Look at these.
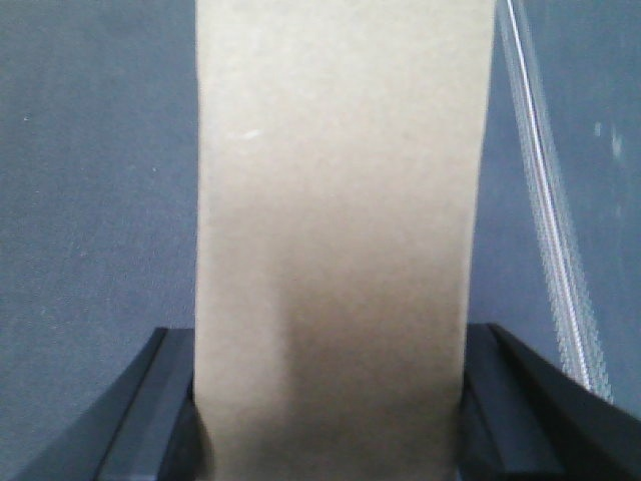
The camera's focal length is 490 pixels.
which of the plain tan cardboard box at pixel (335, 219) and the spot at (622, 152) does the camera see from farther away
It's the spot at (622, 152).
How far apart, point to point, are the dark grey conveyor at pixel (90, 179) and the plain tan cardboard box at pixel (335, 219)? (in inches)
They're about 15.3 inches apart.
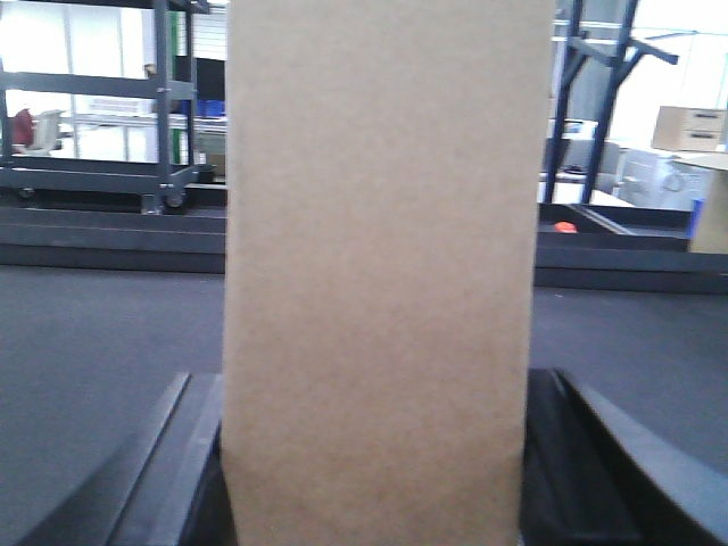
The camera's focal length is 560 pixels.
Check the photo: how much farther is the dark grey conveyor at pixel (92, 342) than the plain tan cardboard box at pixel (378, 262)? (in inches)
27.3 inches farther.
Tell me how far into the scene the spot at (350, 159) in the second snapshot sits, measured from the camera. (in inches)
Depth: 3.5 inches.
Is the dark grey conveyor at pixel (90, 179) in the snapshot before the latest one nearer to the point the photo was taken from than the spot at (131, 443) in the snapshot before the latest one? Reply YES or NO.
NO
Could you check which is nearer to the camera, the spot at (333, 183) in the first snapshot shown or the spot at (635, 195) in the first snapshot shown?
That's the spot at (333, 183) in the first snapshot shown.
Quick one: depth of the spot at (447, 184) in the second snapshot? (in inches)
That's 3.5 inches.
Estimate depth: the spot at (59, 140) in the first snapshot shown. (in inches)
About 17.1 inches.
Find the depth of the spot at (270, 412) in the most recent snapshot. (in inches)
3.6 inches from the camera.
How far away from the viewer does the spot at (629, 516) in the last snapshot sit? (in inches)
Roughly 2.9 inches from the viewpoint.
